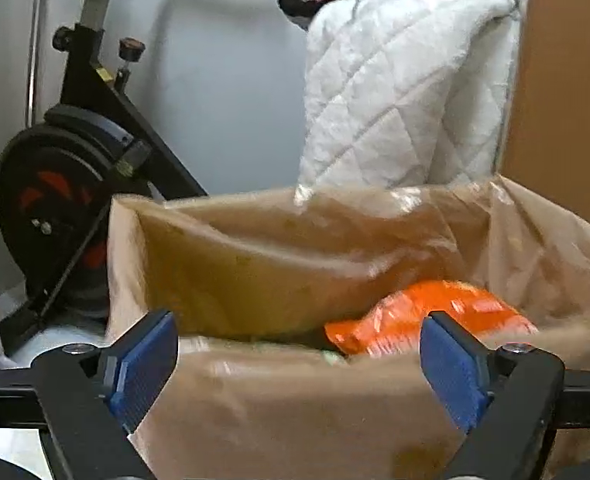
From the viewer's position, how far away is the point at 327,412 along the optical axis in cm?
22.1

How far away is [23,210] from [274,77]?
67.5cm

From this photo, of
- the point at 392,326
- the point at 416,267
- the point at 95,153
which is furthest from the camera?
the point at 95,153

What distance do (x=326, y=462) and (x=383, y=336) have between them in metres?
0.149

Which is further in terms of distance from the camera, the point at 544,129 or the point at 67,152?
the point at 67,152

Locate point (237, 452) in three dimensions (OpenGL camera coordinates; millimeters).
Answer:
(-23, -86, -221)

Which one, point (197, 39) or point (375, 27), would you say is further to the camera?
point (197, 39)

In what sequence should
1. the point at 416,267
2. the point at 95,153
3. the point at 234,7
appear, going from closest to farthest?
1. the point at 416,267
2. the point at 95,153
3. the point at 234,7

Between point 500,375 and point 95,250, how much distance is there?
4.101ft

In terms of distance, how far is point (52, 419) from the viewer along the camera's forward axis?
0.078 metres

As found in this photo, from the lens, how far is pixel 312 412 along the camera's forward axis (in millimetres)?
220

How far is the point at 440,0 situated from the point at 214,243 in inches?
21.64

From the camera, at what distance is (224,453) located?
0.722 feet

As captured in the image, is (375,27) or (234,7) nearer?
(375,27)

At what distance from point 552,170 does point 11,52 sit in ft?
4.419

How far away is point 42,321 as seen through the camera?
1.340m

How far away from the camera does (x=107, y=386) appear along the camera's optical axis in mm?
92

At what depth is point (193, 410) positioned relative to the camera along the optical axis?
0.209 meters

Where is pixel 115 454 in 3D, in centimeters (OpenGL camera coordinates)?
(-2.3, -2.9, -7.0)

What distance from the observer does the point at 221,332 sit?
425 mm

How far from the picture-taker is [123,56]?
1.069 m

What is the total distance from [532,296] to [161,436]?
0.301 metres

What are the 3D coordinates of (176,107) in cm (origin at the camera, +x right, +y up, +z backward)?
(-29.9, 32.8, -139.9)
